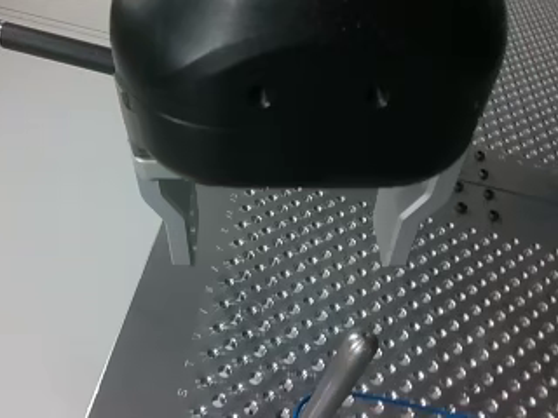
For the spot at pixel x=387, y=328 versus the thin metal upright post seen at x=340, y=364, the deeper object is the spot at pixel x=387, y=328.
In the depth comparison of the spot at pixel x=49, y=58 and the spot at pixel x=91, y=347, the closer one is the spot at pixel x=91, y=347.
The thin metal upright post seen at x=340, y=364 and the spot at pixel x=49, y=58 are fifty-five centimetres apart.
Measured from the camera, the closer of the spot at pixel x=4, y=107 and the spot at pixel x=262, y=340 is the spot at pixel x=262, y=340.
